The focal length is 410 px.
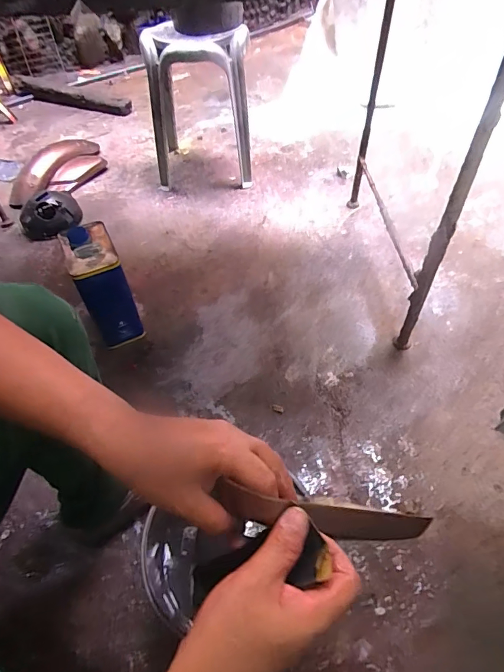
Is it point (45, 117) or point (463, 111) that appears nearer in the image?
point (463, 111)

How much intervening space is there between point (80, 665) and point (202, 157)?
1.44 m

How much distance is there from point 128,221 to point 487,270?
1058mm

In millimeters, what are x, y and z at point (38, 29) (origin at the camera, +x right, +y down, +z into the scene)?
(-974, -1400, 1822)

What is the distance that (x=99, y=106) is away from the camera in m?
1.77

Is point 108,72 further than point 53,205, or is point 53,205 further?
point 108,72

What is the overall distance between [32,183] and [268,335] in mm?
1038

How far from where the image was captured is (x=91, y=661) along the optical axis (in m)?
0.65

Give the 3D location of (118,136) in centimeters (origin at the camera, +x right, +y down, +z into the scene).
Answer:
(-51.6, -77.3, 156.4)

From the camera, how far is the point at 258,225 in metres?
1.20

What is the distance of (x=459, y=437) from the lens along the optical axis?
82.1 centimetres

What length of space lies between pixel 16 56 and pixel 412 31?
1.88 metres

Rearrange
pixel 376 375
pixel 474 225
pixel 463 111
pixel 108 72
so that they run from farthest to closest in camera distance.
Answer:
1. pixel 108 72
2. pixel 463 111
3. pixel 474 225
4. pixel 376 375

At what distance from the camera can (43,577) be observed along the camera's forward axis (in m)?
0.70

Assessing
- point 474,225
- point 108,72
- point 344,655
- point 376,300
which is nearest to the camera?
point 344,655

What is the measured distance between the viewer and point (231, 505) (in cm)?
30.7

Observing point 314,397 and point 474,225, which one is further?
point 474,225

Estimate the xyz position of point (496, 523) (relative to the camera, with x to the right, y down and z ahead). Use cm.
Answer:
(42.3, 32.4, 72.8)

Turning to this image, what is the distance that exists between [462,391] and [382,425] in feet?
0.64

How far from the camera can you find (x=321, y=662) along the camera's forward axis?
62.3 centimetres

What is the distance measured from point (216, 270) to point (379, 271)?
0.44 meters

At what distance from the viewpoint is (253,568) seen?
0.917ft

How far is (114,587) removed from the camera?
2.295ft
